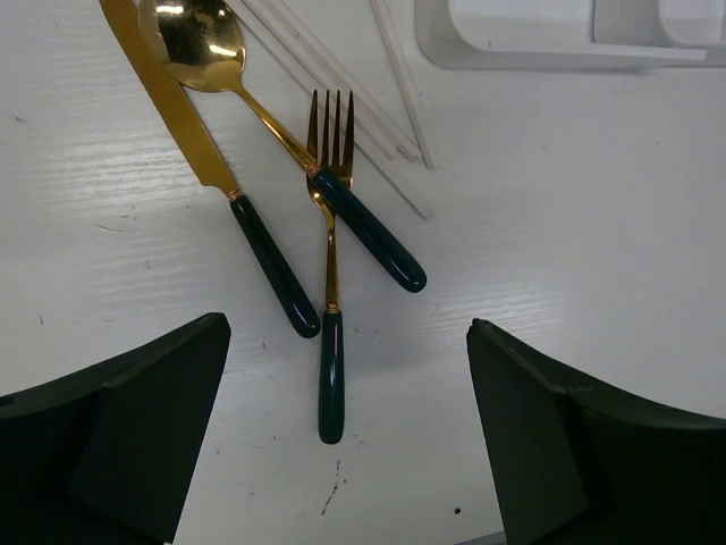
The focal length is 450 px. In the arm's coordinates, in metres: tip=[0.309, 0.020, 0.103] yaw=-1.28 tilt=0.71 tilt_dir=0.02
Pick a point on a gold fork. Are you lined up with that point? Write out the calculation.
Gold fork: at (330, 267)
Where the gripper would land if it went straight down: (313, 273)
Gap right in the picture ~ 0.008 m
Gap up in the picture ~ 0.004 m
Picture right, in the arm's axes = (cos(yaw), sin(yaw)) = (cos(-1.28), sin(-1.28)) = (0.287, -0.958)
Picture up, in the arm's axes = (-sin(yaw), cos(yaw)) = (0.958, 0.287)
Move = gap right * picture right + gap up * picture up = 0.008 * (0.287, -0.958) + 0.004 * (0.958, 0.287) = (0.006, -0.007) m
Goal = tip + move = (0.309, 0.020) + (0.006, -0.007) = (0.315, 0.013) m
Length of the move = sqrt(0.006**2 + (-0.007)**2) = 0.009 m
Lined up (within 0.02 m)? 0.009 < 0.02, so yes
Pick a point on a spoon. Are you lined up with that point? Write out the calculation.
Spoon: at (289, 136)
Where the gripper would land if it went straight down: (313, 273)
Gap right in the picture ~ -0.012 m
Gap up in the picture ~ 0.069 m
Picture right, in the arm's axes = (cos(yaw), sin(yaw)) = (cos(-1.28), sin(-1.28)) = (0.287, -0.958)
Picture up, in the arm's axes = (-sin(yaw), cos(yaw)) = (0.958, 0.287)
Move = gap right * picture right + gap up * picture up = -0.012 * (0.287, -0.958) + 0.069 * (0.958, 0.287) = (0.063, 0.031) m
Goal = tip + move = (0.309, 0.020) + (0.063, 0.031) = (0.372, 0.051) m
Length of the move = sqrt(0.063**2 + 0.031**2) = 0.070 m
Lined up (within 0.02 m)? 0.070 >= 0.02, so no
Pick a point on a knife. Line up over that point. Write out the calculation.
Knife: at (221, 187)
Where the gripper would land if it went straight down: (313, 273)
Gap right in the picture ~ -0.045 m
Gap up in the picture ~ 0.045 m
Picture right, in the arm's axes = (cos(yaw), sin(yaw)) = (cos(-1.28), sin(-1.28)) = (0.287, -0.958)
Picture up, in the arm's axes = (-sin(yaw), cos(yaw)) = (0.958, 0.287)
Move = gap right * picture right + gap up * picture up = -0.045 * (0.287, -0.958) + 0.045 * (0.958, 0.287) = (0.030, 0.056) m
Goal = tip + move = (0.309, 0.020) + (0.030, 0.056) = (0.339, 0.076) m
Length of the move = sqrt(0.030**2 + 0.056**2) = 0.064 m
Lined up before the move (within 0.02 m)? 0.064 >= 0.02, so no
